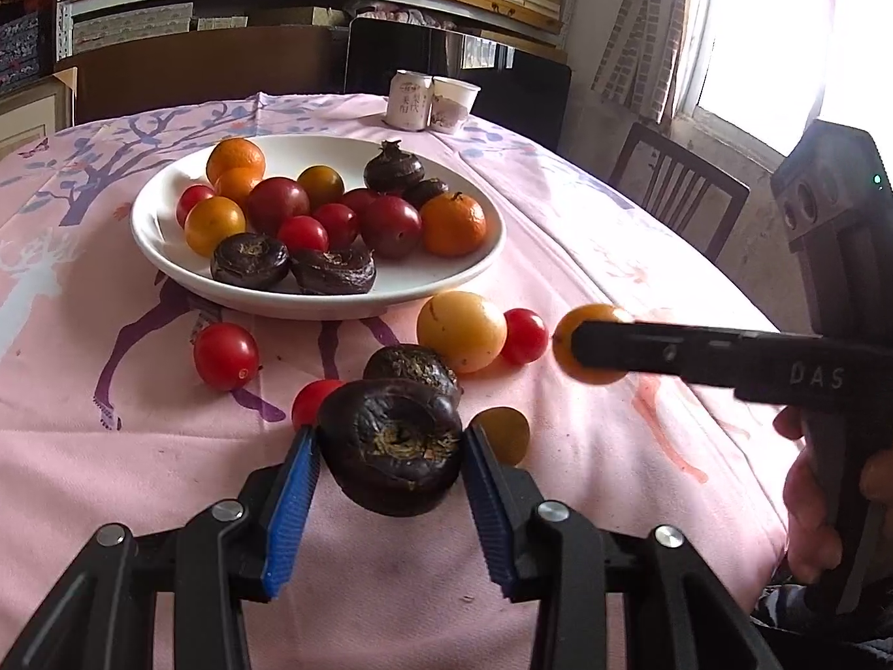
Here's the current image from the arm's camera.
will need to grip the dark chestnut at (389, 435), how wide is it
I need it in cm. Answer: About 4 cm, judging by the image.
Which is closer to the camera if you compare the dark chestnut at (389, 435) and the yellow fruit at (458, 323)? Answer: The dark chestnut, I think.
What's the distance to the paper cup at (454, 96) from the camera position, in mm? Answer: Maybe 520 mm.
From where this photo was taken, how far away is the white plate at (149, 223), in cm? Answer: Roughly 22 cm.
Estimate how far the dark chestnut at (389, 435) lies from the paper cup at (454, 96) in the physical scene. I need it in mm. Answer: It comes to 571 mm.
